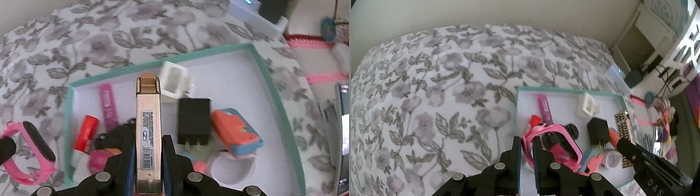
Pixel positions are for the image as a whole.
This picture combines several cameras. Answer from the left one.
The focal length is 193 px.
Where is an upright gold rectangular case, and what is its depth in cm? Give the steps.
Position in the image: (148, 132)
Edges: (135, 134), (161, 134)
Span in pixels = 161 − 135 = 26 px
Real span ≈ 1.5 cm
Distance from the camera = focal length × real span / span in pixels = 193 × 1.5 / 26 = 11.1 cm
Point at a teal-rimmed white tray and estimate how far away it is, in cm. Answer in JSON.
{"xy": [278, 102], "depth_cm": 21.1}
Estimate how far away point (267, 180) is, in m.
0.188
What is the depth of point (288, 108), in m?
0.224
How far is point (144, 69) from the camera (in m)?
0.280
